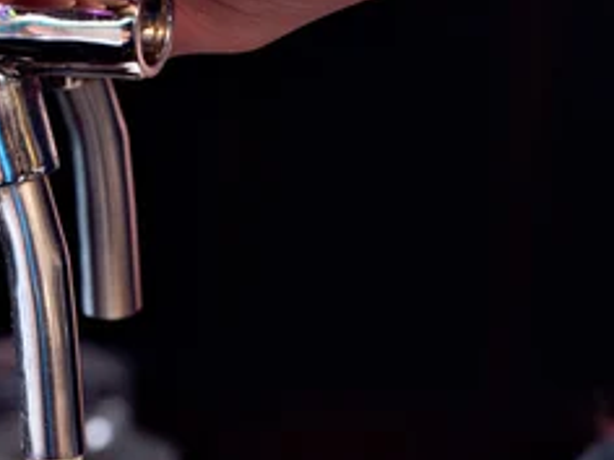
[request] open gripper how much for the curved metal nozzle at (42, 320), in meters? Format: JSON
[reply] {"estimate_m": 0.011}
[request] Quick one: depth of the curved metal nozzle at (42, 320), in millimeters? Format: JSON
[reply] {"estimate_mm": 684}
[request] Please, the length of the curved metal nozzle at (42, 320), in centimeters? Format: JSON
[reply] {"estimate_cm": 5.3}
